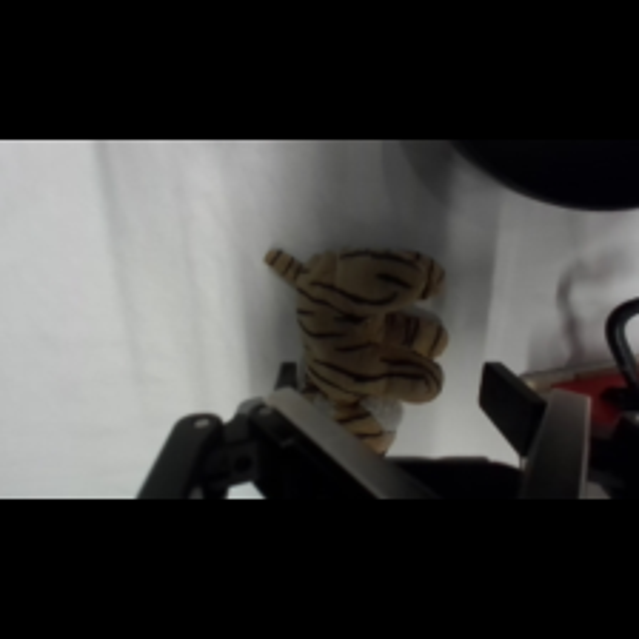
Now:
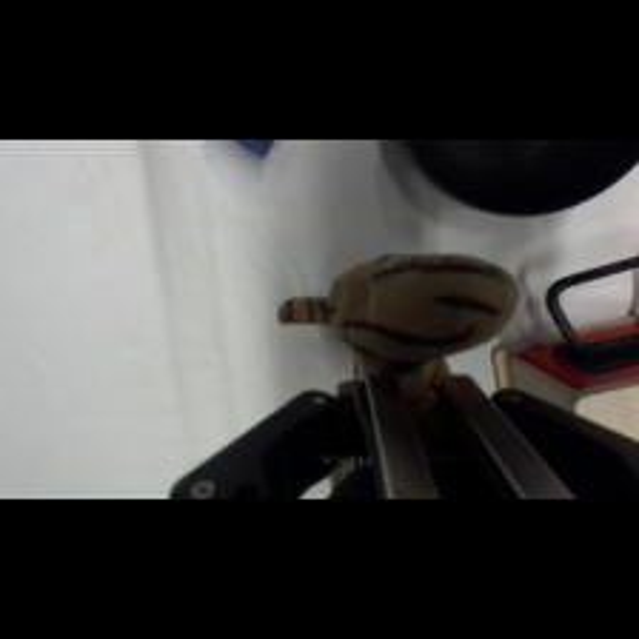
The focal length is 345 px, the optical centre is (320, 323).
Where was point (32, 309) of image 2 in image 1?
out of view
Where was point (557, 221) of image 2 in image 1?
[622, 218]
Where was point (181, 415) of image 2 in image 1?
[121, 439]
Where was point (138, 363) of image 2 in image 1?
[64, 375]
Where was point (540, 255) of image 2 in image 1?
[593, 262]
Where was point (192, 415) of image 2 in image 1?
[136, 440]
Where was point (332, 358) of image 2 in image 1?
hidden
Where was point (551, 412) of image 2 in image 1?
on the gripper
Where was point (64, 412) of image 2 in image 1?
out of view
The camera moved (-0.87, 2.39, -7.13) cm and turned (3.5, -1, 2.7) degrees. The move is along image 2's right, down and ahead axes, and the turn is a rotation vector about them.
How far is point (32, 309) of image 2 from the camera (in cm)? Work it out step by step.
Same point in image 1: out of view, so can't triangulate
Depth ≈ 31.1 cm
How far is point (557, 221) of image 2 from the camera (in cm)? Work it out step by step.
Same point in image 1: (622, 218)
Lens distortion: small
With the camera's turn undone = (622, 218) rotated by (-3.5, 1, -2.7) degrees = (622, 225)
Disparity in x = 622 − 557 = 65 px
Pixels from centre = 622 − 320 = 302 px
Depth = (focal length × move right − pixels from centre × move ahead) ÷ disparity = (345 × (-0.87) − 302 × (-7.13)) ÷ 65 = (-300.15 − (-2153.26)) ÷ 65 = 1853.11 ÷ 65 = 28.5 cm
